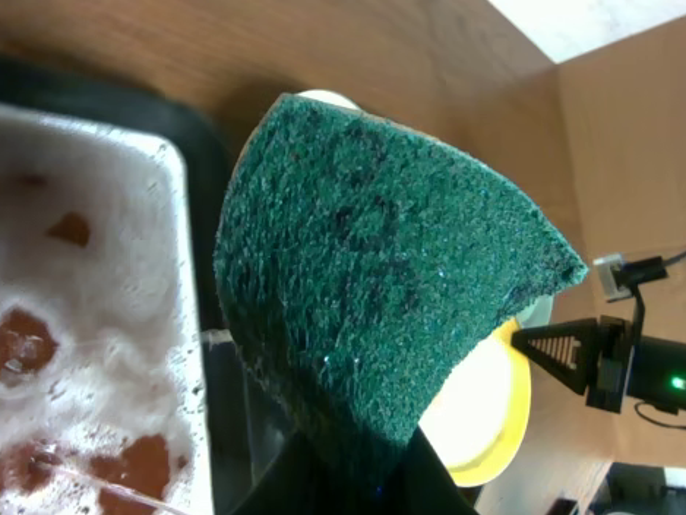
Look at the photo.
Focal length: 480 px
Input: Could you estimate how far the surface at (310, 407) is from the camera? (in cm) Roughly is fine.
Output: 7 centimeters.
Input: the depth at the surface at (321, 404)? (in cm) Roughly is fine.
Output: Roughly 7 centimeters from the viewpoint.
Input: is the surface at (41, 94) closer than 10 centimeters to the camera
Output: nope
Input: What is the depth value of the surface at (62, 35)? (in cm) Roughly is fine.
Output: Approximately 24 centimeters.
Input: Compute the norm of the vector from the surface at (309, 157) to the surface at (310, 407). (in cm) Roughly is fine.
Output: About 4 centimeters.
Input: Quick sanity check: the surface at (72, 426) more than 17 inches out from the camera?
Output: nope
